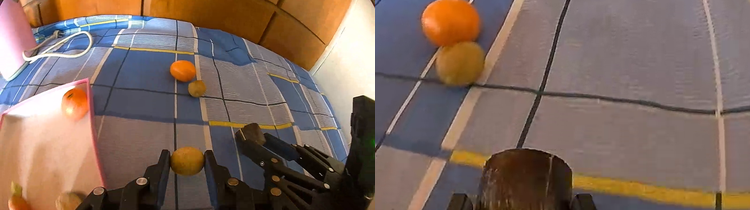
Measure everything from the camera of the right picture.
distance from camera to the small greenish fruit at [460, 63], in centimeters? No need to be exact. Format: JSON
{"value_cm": 19}
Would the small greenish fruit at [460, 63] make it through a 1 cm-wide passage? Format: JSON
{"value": false}
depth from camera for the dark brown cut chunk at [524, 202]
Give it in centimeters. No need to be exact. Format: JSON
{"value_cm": 11}
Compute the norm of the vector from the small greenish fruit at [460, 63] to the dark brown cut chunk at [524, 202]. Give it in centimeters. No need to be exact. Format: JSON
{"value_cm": 10}
